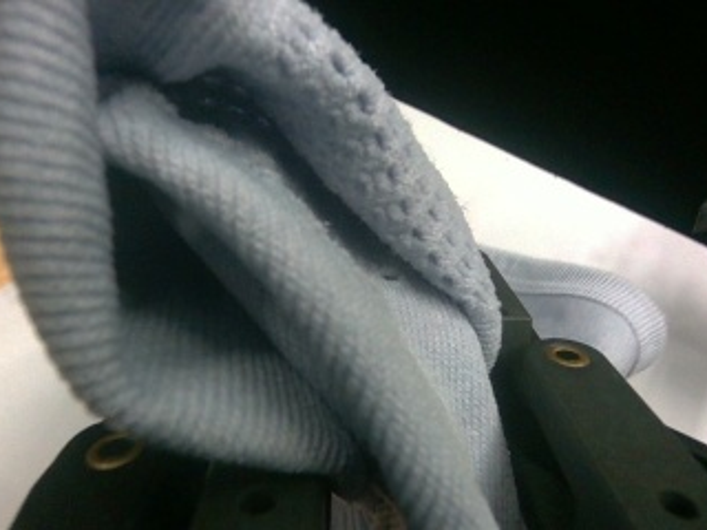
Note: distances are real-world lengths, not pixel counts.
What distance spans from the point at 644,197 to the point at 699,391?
1.032 feet

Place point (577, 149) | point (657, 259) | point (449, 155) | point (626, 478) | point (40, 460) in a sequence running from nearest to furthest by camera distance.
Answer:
point (626, 478)
point (40, 460)
point (657, 259)
point (449, 155)
point (577, 149)

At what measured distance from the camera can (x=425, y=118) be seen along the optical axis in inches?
23.46

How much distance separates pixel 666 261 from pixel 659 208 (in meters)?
0.15

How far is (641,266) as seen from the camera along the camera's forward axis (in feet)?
1.51

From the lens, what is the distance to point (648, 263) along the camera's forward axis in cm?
46.5

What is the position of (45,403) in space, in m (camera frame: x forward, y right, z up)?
(0.279, -0.180, -0.081)

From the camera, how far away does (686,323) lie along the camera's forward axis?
0.41 meters

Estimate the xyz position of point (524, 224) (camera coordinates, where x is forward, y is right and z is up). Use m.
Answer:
(0.476, 0.170, 0.041)

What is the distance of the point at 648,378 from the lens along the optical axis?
0.36 metres

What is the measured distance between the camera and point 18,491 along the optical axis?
0.24 metres

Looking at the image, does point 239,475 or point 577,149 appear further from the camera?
point 577,149

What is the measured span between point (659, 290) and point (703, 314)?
40 mm

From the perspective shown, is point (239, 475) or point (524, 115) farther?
point (524, 115)

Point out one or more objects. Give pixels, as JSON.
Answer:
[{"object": "ribbed cloth", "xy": [252, 274]}]

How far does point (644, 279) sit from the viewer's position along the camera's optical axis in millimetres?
446

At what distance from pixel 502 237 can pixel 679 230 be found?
1.005 feet

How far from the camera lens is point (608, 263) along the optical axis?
0.45 meters
